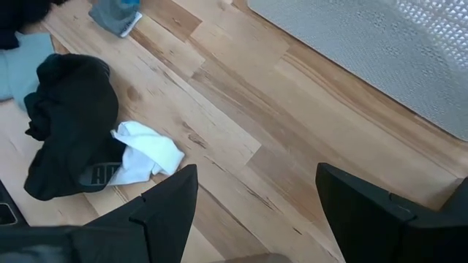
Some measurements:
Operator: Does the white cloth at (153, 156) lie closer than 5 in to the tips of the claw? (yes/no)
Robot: no
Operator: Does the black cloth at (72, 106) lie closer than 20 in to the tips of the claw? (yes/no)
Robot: yes
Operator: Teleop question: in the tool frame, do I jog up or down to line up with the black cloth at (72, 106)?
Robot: down
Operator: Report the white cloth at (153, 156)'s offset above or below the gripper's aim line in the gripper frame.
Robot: 3.2 in down
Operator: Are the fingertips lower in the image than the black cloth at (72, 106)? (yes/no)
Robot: yes
